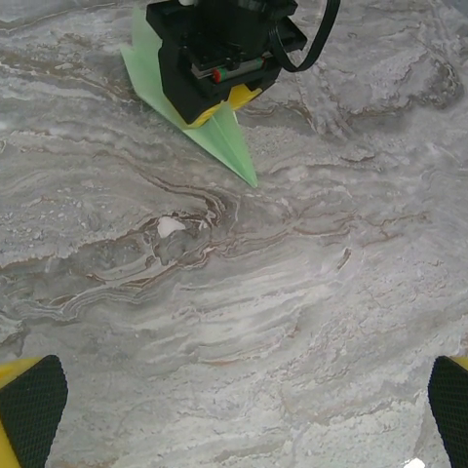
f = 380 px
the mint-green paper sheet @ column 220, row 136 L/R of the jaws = left
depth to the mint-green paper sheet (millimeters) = 345
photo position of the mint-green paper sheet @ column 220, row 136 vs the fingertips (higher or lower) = higher
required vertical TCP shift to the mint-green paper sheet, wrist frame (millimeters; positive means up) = 3
